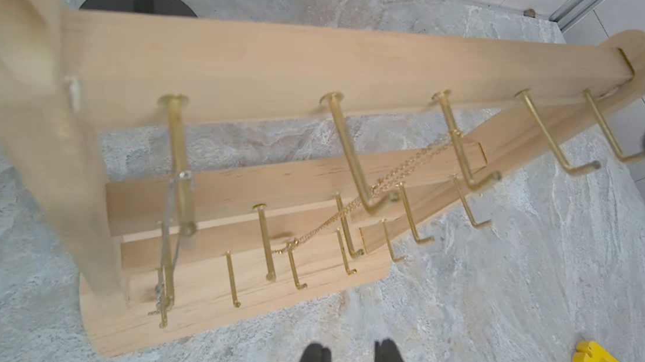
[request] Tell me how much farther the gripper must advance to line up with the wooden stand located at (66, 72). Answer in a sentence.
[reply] That'd be 0.6 cm.
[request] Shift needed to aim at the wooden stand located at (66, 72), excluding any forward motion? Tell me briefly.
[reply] Approximately 5.2 cm left and 6.5 cm up.
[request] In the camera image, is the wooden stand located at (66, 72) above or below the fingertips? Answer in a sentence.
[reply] In the camera image, the wooden stand located at (66, 72) is above the fingertips.
